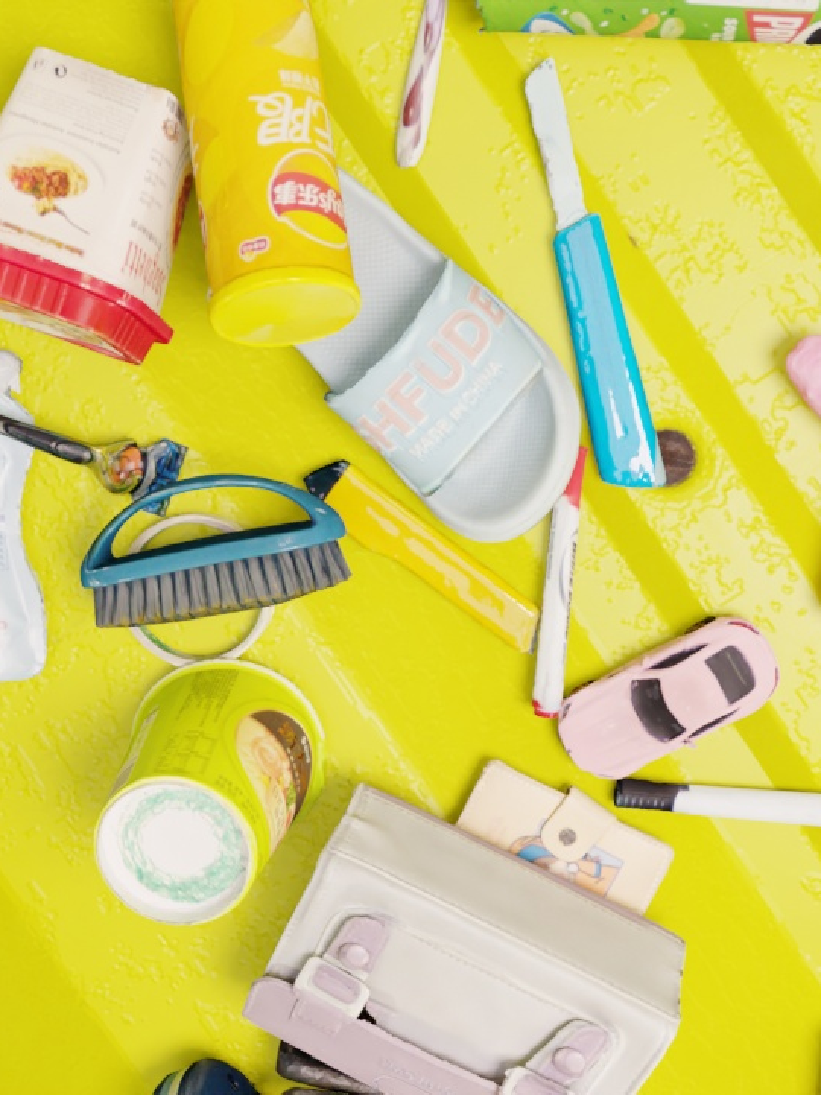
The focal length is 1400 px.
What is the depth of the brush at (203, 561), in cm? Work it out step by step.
Edge pixels: (82, 575), (345, 527)
Real size across the view: about 14.0 cm
Apparent size = sqrt((345 - 82)^2 + (575 - 527)^2) = 267 px
Depth = focal length * real size / apparent size = 1400 * 14.0 / 267 = 73.4 cm
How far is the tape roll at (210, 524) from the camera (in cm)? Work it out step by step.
Edge pixels: (191, 512), (191, 665)
Real size across the view: about 8.5 cm
Apparent size = 665 - 512 = 153 px
Depth = focal length * real size / apparent size = 1400 * 8.5 / 153 = 77.8 cm
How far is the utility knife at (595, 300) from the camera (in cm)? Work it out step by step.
Edge pixels: (530, 73), (635, 487)
Real size across the view: about 22.1 cm
Apparent size = sqrt((635 - 530)^2 + (487 - 73)^2) = 427 px
Depth = focal length * real size / apparent size = 1400 * 22.1 / 427 = 72.5 cm
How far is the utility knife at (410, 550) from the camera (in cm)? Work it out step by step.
Edge pixels: (306, 474), (533, 646)
Real size across the view: about 15.3 cm
Apparent size = sqrt((533 - 306)^2 + (646 - 474)^2) = 285 px
Depth = focal length * real size / apparent size = 1400 * 15.3 / 285 = 75.2 cm
